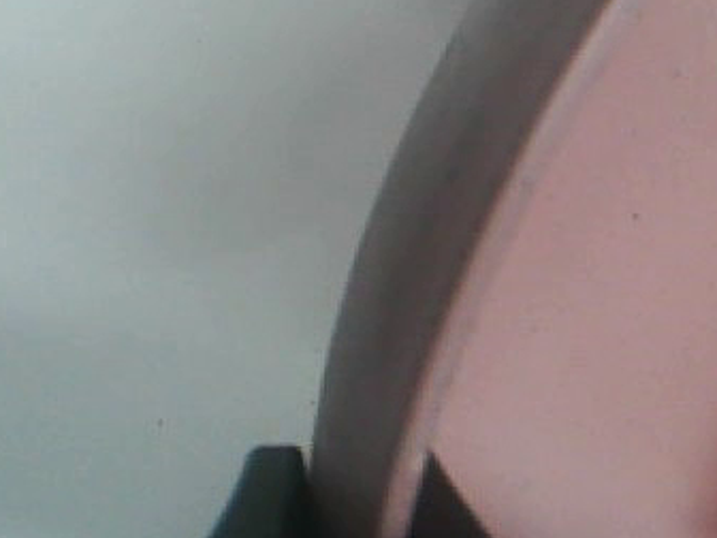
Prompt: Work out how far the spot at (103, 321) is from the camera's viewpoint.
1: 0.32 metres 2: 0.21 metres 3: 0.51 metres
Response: 2

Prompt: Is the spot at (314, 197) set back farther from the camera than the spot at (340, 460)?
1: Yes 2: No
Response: 1

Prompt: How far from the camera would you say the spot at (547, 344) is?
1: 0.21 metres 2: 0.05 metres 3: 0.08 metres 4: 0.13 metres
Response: 4

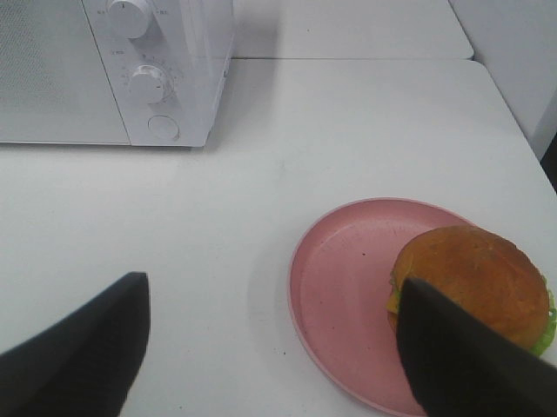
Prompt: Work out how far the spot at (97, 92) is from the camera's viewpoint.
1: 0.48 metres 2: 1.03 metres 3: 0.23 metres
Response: 1

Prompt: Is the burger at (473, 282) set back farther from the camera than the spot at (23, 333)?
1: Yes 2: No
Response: 2

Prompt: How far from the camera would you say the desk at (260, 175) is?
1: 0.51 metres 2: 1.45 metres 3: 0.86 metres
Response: 1

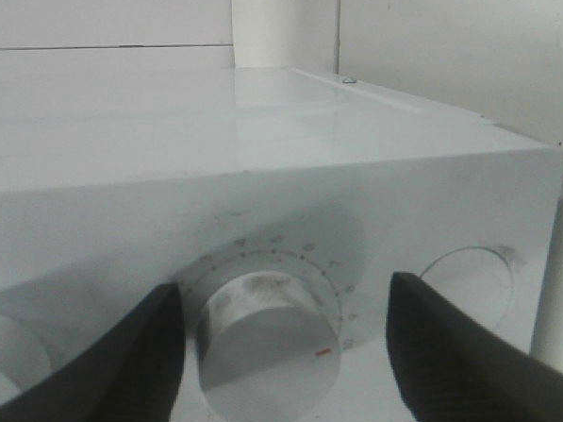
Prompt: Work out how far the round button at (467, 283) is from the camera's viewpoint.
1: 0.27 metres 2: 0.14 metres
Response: 2

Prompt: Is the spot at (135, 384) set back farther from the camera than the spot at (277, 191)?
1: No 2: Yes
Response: 1

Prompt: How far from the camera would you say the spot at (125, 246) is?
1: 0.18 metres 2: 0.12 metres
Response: 2

